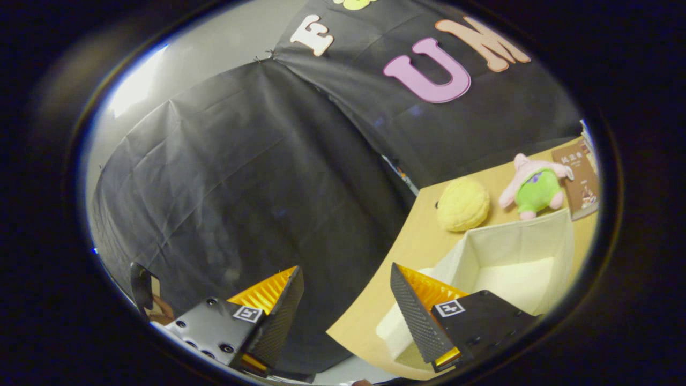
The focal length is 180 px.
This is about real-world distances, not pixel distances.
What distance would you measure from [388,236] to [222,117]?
1.016m

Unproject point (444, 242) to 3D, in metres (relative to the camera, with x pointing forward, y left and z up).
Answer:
(0.453, -0.289, -0.147)

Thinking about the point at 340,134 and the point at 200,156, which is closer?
the point at 200,156

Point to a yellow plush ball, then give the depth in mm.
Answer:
[463,204], 366 mm

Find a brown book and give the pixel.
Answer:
(581,179)

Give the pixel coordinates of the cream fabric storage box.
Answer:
(528, 238)

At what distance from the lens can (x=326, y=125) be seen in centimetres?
78.6

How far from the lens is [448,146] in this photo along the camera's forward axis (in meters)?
0.655

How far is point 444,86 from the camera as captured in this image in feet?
1.531

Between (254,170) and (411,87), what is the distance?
29.59 inches

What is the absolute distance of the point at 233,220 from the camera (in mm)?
518

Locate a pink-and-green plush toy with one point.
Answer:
(536, 187)

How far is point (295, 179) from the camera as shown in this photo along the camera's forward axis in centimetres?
65.9

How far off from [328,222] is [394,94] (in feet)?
2.314

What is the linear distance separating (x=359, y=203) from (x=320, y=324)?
0.630 m

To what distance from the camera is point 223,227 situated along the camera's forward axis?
1.617ft

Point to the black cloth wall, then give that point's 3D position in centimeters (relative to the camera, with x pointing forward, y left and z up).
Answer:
(257, 177), at (59.2, 33.3, 9.4)

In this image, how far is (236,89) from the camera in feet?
1.964

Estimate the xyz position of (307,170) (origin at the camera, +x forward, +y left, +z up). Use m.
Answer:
(0.687, 0.157, 0.136)

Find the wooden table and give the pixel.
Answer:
[407,252]

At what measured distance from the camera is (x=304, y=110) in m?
0.762

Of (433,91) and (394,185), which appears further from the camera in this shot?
(394,185)

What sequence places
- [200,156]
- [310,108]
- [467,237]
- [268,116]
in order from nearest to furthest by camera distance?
[467,237] → [200,156] → [268,116] → [310,108]
